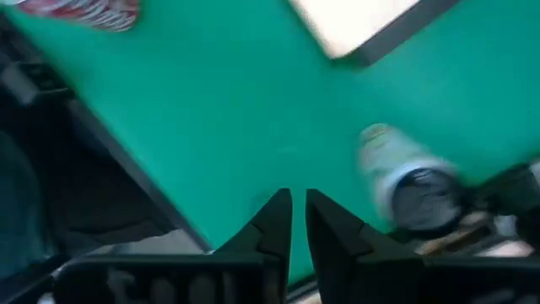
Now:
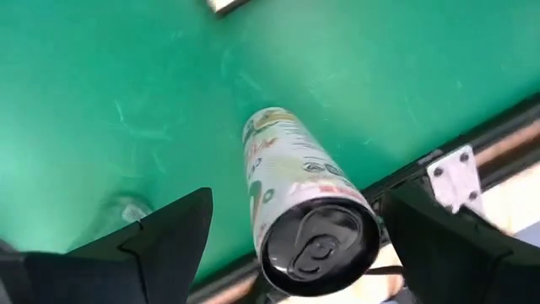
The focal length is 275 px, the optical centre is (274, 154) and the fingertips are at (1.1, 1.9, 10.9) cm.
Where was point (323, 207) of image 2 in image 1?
[422, 177]
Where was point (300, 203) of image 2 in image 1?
[406, 174]
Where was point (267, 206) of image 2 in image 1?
[384, 179]
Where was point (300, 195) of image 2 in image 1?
[404, 170]
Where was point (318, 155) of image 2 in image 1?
[415, 148]
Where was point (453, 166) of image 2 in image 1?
out of view
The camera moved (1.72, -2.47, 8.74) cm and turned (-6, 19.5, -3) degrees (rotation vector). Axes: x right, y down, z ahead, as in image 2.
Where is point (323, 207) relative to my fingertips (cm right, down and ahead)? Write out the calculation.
Same point in image 1: (422, 177)
Lens distortion: small
Corrected for the turn = (422, 177) rotated by (6, -19.5, 3) degrees = (316, 152)
Shift in y = 152 − 207 = -55 px
Pixels from centre = 152 − 154 = -2 px
Depth = (focal length × move down − pixels from centre × move ahead) ÷ shift = (275 × (-2.47) − (-2) × 8.74) ÷ (-55) = (-679.25 − (-17.48)) ÷ (-55) = -661.77 ÷ (-55) = 12.0 cm
Right of the camera = (x − centre x) × depth ÷ focal length = (323 − 274) × 12.0 ÷ 275 = 2.1 cm
Down from the camera = (y − centre y) × depth ÷ focal length = (207 − 154) × 12.0 ÷ 275 = 2.3 cm
Offset = (right, down, depth) − fingertips = (2.1, 2.3, 12.0) − (1.1, 1.9, 10.9) = (1.0, 0.4, 1.1) cm
Between the fingers? maybe
